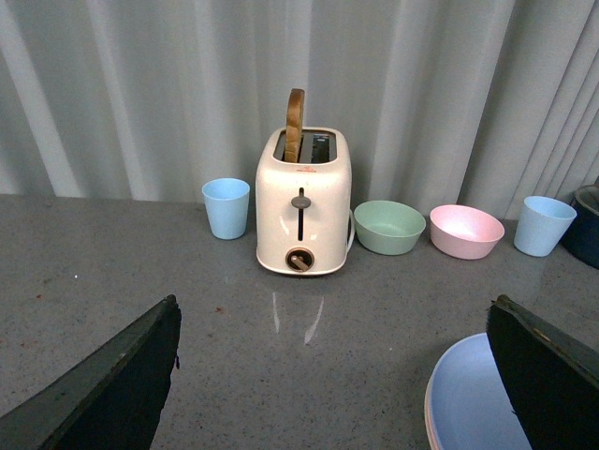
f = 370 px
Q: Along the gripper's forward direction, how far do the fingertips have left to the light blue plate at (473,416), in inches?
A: 5.9 in
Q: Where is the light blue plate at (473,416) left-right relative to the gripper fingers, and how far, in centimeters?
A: 16.4 cm right
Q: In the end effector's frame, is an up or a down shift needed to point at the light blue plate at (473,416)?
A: down
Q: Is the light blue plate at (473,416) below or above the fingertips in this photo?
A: below
